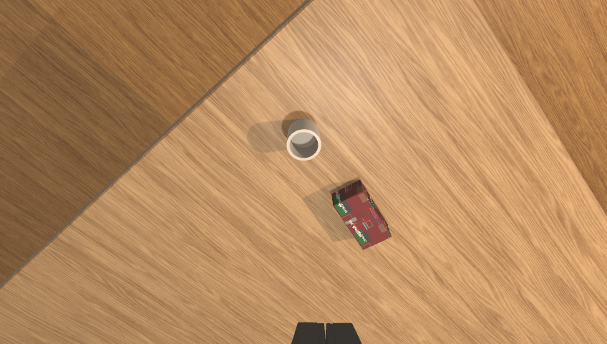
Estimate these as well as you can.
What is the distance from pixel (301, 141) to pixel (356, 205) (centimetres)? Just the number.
10

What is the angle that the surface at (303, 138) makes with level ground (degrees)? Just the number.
0

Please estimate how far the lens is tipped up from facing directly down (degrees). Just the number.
30

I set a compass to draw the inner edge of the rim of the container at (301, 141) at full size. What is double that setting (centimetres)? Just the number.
3

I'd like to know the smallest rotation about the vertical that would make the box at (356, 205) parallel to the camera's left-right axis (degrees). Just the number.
59

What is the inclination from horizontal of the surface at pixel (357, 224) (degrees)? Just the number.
0

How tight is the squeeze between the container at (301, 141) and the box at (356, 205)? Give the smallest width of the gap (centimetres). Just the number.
7

